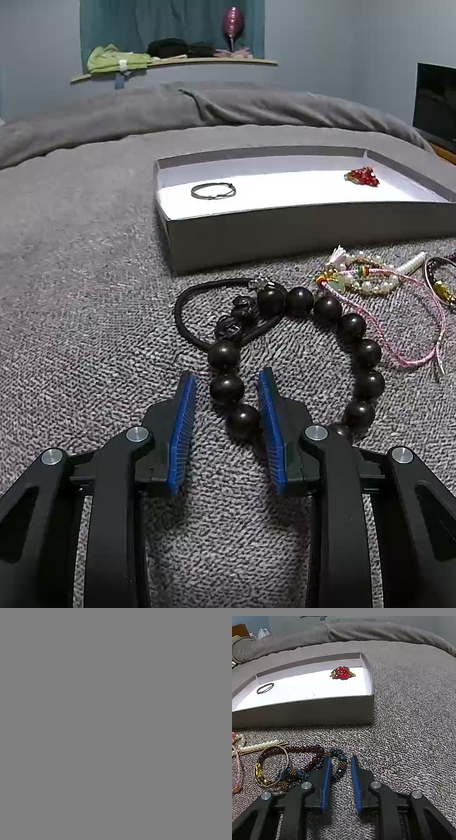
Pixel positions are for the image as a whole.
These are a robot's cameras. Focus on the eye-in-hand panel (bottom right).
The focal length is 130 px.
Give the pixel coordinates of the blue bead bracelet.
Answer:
[341, 758]

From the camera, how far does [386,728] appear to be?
0.451 ft

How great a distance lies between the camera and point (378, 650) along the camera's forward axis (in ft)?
1.302

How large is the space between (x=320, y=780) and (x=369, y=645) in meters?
0.562

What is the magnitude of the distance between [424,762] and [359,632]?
0.715m

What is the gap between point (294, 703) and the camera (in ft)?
0.421

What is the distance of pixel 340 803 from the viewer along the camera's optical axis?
0.317 feet

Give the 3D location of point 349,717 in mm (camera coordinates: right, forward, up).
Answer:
(6, 139, 11)

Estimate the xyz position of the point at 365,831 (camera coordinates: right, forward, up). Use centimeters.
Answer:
(1.8, 7.9, -8.1)

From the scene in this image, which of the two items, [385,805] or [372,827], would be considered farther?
[372,827]

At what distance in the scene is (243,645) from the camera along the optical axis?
794 mm

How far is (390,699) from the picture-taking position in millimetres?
173

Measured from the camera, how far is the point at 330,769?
0.099 metres

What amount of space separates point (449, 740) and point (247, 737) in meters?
0.255

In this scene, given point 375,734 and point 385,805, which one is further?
point 375,734

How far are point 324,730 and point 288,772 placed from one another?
0.059 m

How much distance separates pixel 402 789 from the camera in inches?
3.74

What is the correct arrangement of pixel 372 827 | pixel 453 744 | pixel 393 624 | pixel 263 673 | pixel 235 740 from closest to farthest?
pixel 372 827, pixel 453 744, pixel 235 740, pixel 263 673, pixel 393 624
